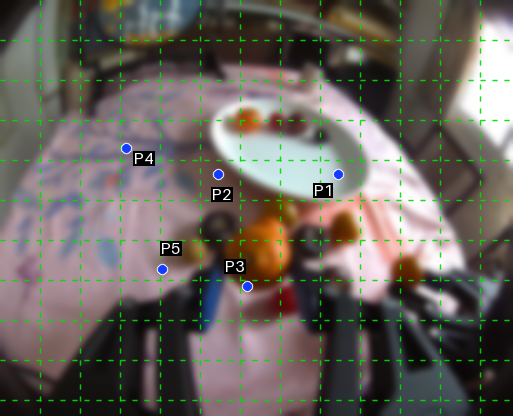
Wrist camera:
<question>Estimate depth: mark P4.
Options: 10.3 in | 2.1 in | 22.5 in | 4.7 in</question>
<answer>10.3 in</answer>
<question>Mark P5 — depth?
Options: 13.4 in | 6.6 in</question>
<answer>6.6 in</answer>
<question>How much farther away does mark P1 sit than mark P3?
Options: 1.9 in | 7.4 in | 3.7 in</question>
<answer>7.4 in</answer>
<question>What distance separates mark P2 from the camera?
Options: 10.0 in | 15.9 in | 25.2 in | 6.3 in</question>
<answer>10.0 in</answer>
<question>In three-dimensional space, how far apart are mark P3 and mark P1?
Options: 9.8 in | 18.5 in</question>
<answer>9.8 in</answer>
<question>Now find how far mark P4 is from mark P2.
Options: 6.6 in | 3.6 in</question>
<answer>6.6 in</answer>
